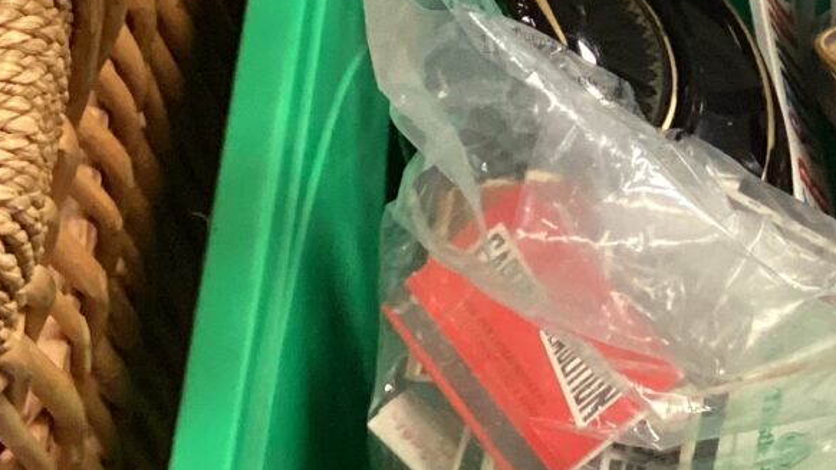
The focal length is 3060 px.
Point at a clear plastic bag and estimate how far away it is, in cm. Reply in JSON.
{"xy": [605, 312], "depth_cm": 78.0}
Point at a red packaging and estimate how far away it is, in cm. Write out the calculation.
Location: (526, 357)
Edge pixels: (486, 191), (582, 462)
Size in the image = √((582 - 486)² + (462 - 191)²) = 288 px
Physical size ≈ 7.3 cm
Distance from the camera = focal length · physical size / size in the image = 3060 · 7.3 / 288 = 77.6 cm
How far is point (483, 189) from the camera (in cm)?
79.9
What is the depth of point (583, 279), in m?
0.784
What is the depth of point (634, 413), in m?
0.764
